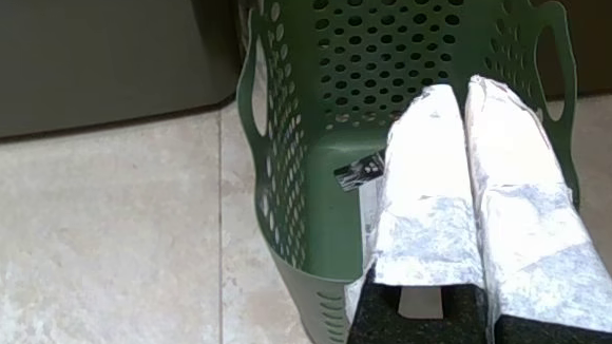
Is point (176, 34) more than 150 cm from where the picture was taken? no
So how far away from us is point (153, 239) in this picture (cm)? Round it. 91
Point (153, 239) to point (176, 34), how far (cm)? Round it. 26
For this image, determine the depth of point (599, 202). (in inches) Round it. 35
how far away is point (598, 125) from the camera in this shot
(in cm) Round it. 95
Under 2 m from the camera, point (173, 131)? yes
